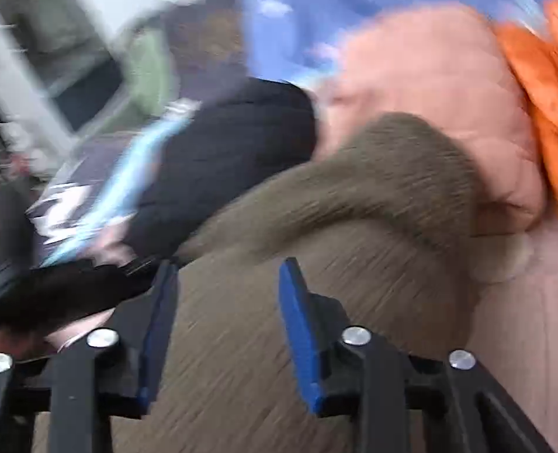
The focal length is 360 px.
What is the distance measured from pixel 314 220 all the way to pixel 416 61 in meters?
0.252

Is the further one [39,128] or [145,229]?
[39,128]

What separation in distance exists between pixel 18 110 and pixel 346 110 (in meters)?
3.253

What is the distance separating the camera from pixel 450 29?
354mm

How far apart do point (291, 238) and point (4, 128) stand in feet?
11.121

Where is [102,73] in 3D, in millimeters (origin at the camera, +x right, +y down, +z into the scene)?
(-1667, -1440, 2915)

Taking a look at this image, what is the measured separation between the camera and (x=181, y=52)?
126.6 centimetres

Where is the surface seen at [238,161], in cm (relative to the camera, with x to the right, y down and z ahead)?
(-4.8, -7.7, 42.3)

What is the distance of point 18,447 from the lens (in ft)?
0.161

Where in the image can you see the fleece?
[225, 363]

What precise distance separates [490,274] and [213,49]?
1.248 m

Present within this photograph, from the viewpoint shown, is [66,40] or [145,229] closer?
[145,229]

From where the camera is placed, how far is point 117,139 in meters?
0.972

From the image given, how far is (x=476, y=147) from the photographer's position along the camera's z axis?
26.2cm

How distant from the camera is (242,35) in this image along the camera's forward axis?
1.126m

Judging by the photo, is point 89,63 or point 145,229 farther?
point 89,63

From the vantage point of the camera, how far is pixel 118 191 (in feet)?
2.609

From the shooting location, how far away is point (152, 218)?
408mm
